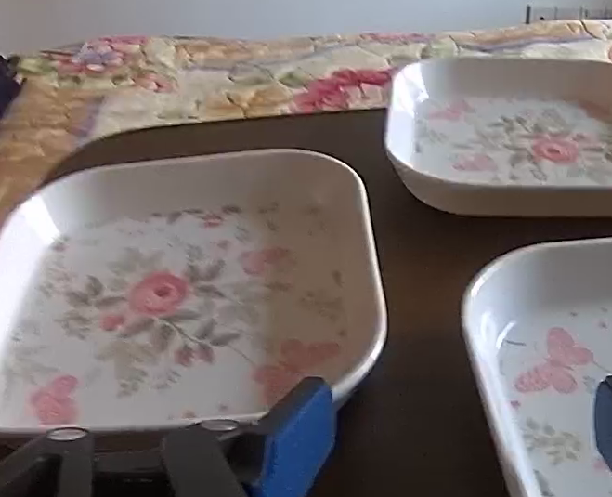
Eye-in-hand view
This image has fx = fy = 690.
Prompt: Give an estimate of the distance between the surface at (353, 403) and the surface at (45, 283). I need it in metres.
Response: 0.141 m

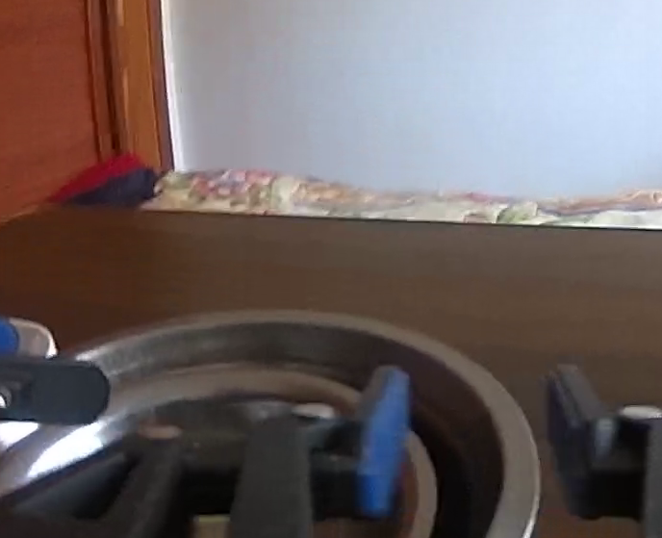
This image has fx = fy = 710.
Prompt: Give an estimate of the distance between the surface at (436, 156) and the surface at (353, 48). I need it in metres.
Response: 0.429 m

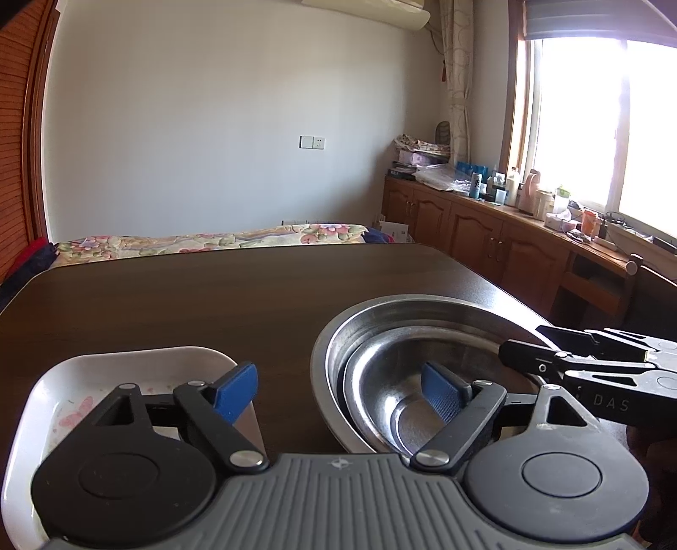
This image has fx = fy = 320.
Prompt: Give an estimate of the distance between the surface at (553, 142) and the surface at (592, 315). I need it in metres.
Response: 1.058 m

